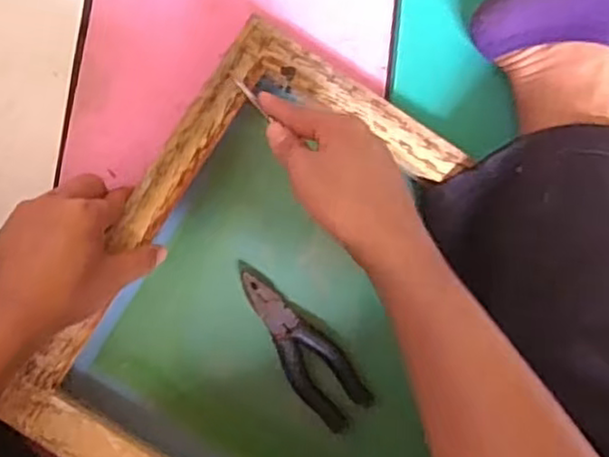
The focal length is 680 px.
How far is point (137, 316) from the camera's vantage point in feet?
1.84

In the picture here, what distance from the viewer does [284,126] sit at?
512 millimetres

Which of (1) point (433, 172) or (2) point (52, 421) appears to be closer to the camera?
(2) point (52, 421)

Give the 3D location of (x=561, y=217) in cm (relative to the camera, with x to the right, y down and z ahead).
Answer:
(20.0, -1.2, 57.5)

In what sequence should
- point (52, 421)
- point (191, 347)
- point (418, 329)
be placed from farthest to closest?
1. point (191, 347)
2. point (52, 421)
3. point (418, 329)

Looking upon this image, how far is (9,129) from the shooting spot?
0.53m

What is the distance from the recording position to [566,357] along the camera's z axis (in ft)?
1.82

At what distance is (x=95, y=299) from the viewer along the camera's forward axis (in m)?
0.48

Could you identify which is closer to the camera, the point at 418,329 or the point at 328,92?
the point at 418,329

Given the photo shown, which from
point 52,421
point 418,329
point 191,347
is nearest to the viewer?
point 418,329

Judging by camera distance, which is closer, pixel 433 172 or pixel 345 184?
pixel 345 184

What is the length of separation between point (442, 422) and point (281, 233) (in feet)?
0.72

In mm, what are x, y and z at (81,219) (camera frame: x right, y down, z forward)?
(-158, -6, 472)

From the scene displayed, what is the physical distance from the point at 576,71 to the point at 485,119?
83 mm

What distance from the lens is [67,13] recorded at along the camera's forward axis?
53.9 centimetres

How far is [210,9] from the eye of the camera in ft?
1.89

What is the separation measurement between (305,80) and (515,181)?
19.2 centimetres

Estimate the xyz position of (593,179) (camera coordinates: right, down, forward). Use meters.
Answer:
(0.224, -0.041, 0.569)

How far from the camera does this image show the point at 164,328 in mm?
566

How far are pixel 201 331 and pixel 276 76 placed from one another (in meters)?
0.22

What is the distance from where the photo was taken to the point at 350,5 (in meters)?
0.62

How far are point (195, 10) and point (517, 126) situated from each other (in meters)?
0.30

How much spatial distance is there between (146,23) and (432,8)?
262 millimetres
